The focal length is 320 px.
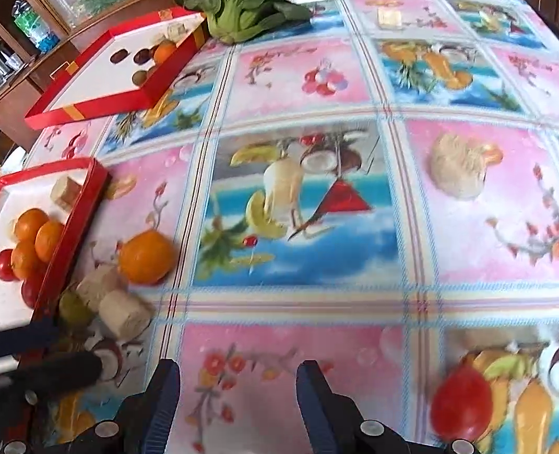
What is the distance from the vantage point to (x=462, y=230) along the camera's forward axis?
0.171 meters

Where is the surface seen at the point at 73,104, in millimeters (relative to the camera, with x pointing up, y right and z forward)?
(166, -243, 320)

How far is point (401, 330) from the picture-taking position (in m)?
0.150

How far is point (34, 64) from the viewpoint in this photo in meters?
0.972

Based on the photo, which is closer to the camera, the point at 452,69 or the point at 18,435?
the point at 18,435

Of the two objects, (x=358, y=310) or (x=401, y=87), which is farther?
(x=401, y=87)

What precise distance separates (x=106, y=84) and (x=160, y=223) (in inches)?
11.80

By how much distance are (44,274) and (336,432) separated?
9.49 inches

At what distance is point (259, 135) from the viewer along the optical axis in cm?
24.5

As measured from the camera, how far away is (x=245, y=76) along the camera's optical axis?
301 mm

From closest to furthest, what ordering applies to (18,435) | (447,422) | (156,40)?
(447,422), (18,435), (156,40)

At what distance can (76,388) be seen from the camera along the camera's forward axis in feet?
0.346

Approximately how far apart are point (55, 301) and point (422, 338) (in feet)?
0.819

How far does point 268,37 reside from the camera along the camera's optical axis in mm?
343

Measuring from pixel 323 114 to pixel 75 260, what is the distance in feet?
0.768

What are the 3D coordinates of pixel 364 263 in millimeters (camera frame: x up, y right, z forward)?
(-19, 47, 174)

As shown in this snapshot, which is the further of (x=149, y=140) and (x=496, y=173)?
(x=149, y=140)

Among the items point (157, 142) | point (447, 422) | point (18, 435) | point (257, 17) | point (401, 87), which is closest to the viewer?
point (447, 422)

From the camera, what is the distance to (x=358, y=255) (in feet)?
0.581

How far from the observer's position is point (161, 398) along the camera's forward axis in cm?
8.1

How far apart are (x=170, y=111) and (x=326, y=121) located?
0.161 meters

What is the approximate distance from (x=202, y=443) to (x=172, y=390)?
7.2 centimetres

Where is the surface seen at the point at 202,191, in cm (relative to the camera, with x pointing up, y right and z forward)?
(2.7, -5.5, 22.9)
